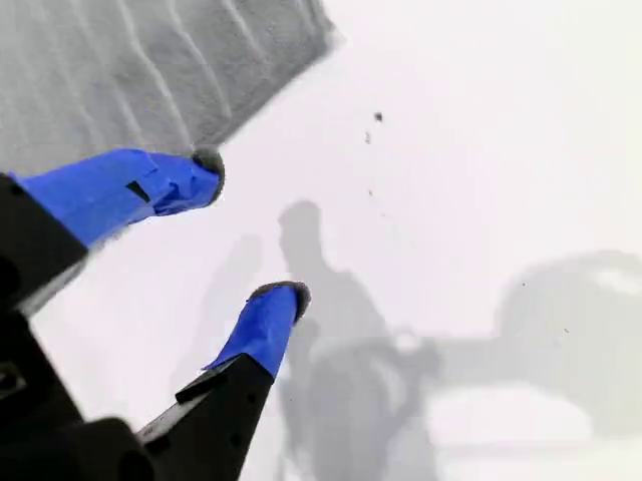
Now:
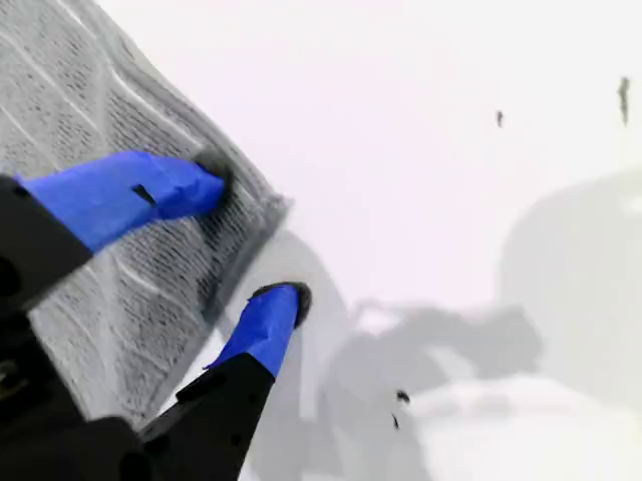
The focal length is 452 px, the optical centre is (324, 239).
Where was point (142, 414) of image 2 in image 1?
hidden
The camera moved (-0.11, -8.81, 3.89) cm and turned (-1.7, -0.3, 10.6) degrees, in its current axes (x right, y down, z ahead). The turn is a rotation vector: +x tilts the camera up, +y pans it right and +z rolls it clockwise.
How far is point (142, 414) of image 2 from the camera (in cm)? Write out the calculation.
Match in image 1: hidden, so can't triangulate
Estimated depth: about 17.8 cm
